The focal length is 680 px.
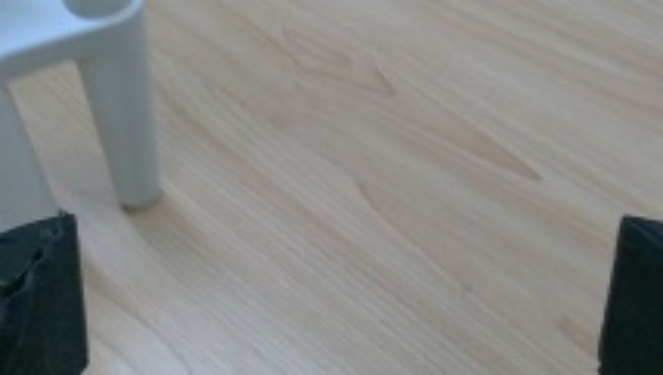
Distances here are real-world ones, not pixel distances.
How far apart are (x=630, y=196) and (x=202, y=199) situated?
0.568ft

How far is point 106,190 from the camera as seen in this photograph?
263 millimetres

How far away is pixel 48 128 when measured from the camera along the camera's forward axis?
27.6 cm

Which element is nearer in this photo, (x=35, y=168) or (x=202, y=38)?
(x=35, y=168)

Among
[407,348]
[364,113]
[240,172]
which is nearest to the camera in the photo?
[407,348]

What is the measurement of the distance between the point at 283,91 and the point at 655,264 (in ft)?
0.725

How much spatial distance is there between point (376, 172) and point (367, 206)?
0.017 m

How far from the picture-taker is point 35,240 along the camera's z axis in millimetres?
85

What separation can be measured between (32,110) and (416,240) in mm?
170

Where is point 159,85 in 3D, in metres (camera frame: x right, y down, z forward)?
(-0.075, -0.044, 0.290)

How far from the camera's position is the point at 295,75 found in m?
0.300

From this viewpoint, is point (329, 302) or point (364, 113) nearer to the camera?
point (329, 302)

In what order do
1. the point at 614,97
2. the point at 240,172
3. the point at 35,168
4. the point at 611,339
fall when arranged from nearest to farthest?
the point at 611,339
the point at 35,168
the point at 240,172
the point at 614,97

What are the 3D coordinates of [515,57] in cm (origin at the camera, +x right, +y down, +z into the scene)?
(8.5, -6.0, 32.0)

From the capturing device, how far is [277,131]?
281mm

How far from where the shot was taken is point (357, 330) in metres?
0.236

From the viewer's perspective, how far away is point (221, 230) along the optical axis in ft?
0.828

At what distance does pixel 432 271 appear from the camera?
0.829ft

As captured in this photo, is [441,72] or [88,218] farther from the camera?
[441,72]

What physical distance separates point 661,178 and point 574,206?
44 millimetres

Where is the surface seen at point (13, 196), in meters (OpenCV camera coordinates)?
(-0.090, 0.003, 0.185)

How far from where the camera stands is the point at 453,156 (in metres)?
0.284

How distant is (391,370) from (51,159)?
0.521 feet
